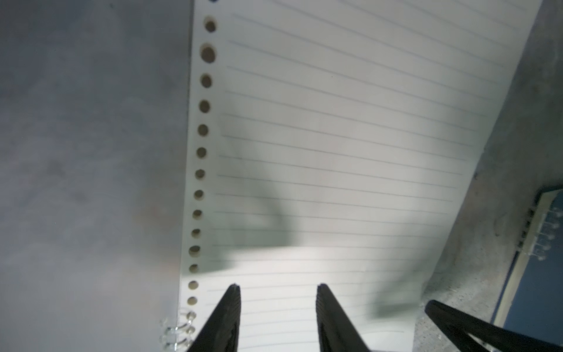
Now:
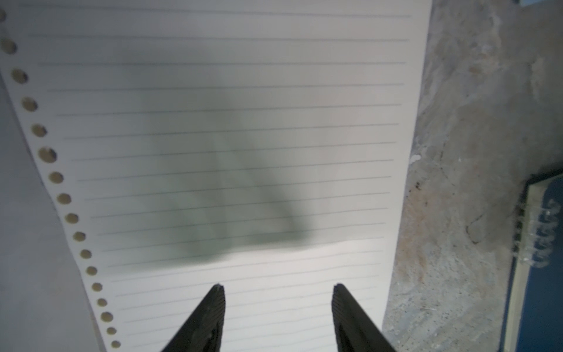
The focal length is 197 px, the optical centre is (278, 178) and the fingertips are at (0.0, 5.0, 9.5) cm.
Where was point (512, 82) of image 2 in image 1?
[552, 108]
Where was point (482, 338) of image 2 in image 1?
[478, 322]
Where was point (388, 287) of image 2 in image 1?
[433, 271]
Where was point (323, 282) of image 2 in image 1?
[389, 259]
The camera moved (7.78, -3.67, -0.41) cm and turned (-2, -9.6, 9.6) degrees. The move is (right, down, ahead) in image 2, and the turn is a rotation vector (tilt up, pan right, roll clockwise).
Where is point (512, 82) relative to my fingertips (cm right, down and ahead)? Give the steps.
In image 1: (552, 108)
Lens distortion: small
With the camera's turn undone = (552, 108) rotated by (2, 9.6, -9.6) degrees = (664, 12)
Shift in x = 664 - 512 = 152 px
Pixels from centre = 664 - 278 = 386 px
Depth = (focal length * move right - pixels from centre * move ahead) / shift = (197 * 7.78 - 386 * (-0.41)) / 152 = (1532.66 - (-158.26)) / 152 = 1690.92 / 152 = 11.1 cm
Right of the camera ~ 13.2 cm
Down from the camera ~ -5.1 cm
Offset = (right, down, depth) - fingertips = (13.2, -5.1, 11.1) - (0.0, 5.0, 9.5) = (13.2, -10.1, 1.6) cm
Between the fingers? no
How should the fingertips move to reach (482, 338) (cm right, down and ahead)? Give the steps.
In image 1: (478, 322)
Lens distortion: small
With the camera's turn undone = (478, 322) rotated by (2, 9.6, -9.6) degrees = (581, 298)
Shift in x = 581 - 482 = 99 px
Pixels from centre = 581 - 278 = 303 px
Depth = (focal length * move right - pixels from centre * move ahead) / shift = (197 * 7.78 - 303 * (-0.41)) / 99 = (1532.66 - (-124.23)) / 99 = 1656.89 / 99 = 16.7 cm
Right of the camera ~ 17.4 cm
Down from the camera ~ 12.7 cm
Offset = (right, down, depth) - fingertips = (17.4, 12.7, 16.7) - (0.0, 5.0, 9.5) = (17.4, 7.7, 7.2) cm
Between the fingers? no
